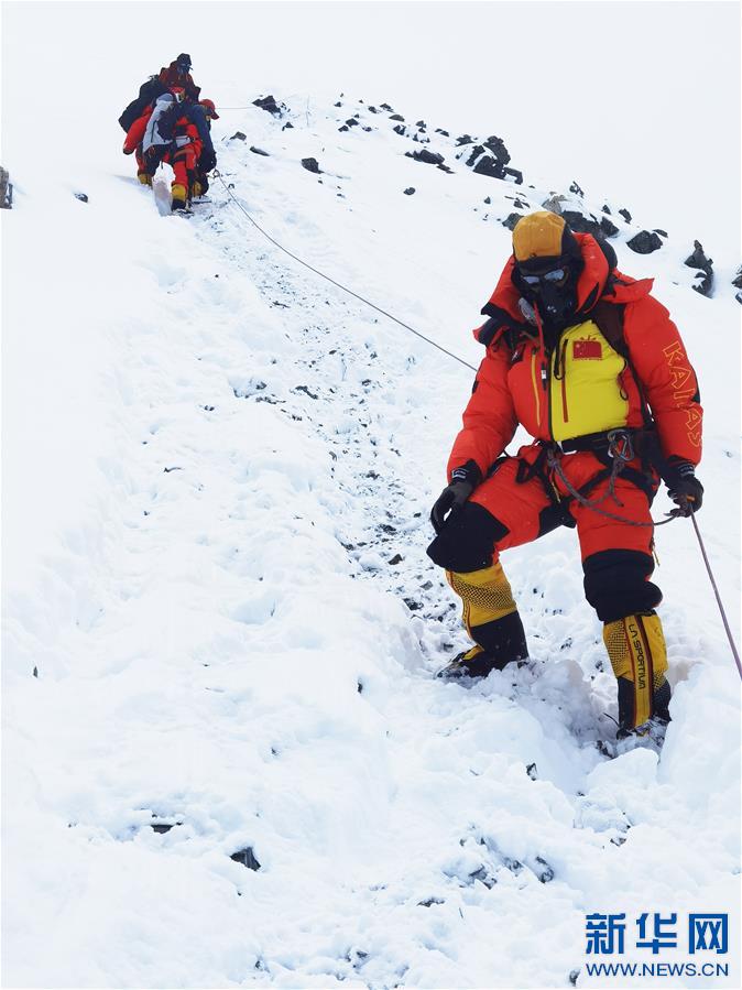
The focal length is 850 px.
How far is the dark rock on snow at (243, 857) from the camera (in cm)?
278.7
